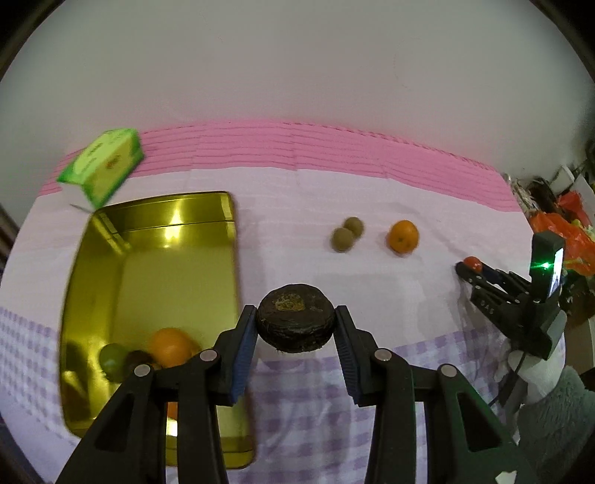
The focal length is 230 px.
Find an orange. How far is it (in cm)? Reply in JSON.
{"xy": [404, 236], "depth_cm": 23.8}
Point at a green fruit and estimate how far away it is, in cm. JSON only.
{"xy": [112, 355], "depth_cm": 13.1}
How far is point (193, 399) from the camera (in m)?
0.05
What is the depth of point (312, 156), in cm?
33.9
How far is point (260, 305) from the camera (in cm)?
11.0
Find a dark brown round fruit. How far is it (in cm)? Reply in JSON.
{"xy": [296, 316], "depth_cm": 10.1}
